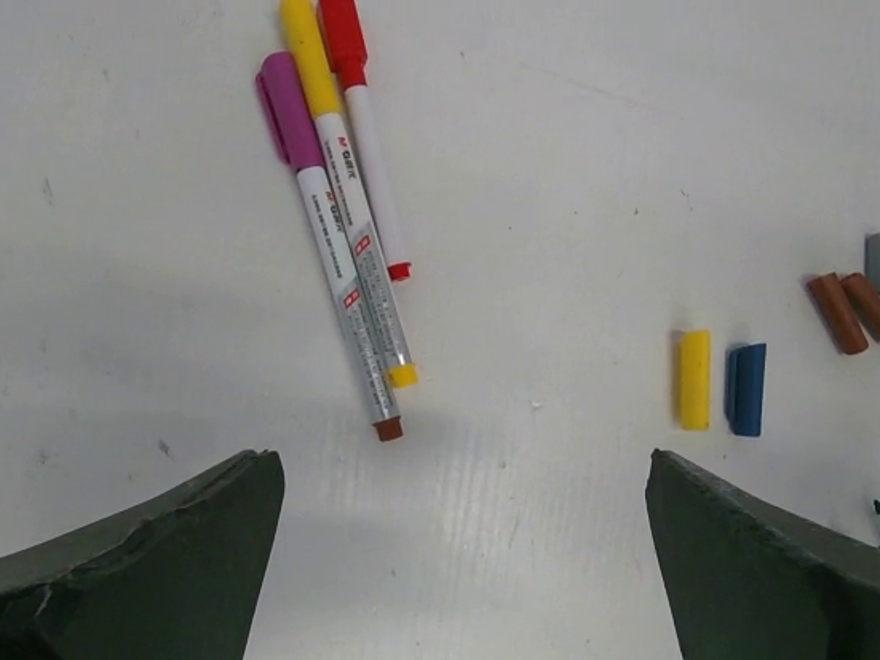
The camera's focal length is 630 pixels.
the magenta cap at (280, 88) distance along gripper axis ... 136 mm
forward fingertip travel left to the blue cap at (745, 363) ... 104 mm
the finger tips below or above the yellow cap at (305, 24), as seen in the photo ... below
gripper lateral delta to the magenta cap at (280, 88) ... left by 65 mm
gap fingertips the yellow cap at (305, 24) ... 171 mm
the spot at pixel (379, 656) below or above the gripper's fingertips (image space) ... below
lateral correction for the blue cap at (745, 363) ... right
